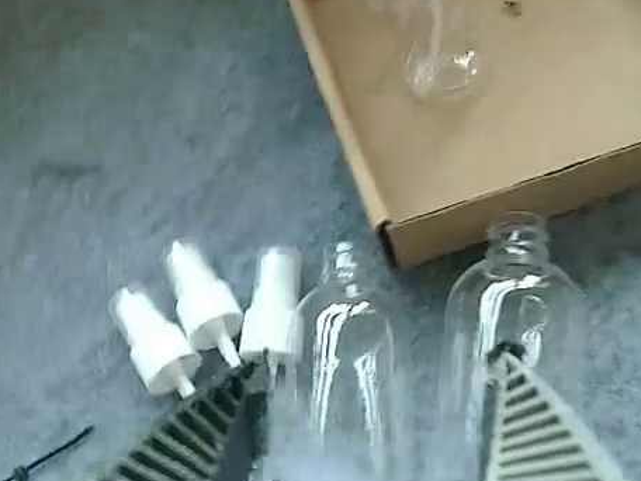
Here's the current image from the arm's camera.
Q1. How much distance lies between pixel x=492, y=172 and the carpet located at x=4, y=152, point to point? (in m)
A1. It comes to 0.235 m.

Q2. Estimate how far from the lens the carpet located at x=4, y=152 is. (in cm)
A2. It's roughly 31.6 cm from the lens.

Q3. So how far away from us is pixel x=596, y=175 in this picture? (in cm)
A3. Maybe 21.0 cm.

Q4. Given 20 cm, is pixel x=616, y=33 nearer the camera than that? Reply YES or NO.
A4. NO

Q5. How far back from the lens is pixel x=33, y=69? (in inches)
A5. Close to 13.1 in.

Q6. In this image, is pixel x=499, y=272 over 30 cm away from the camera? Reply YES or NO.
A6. NO

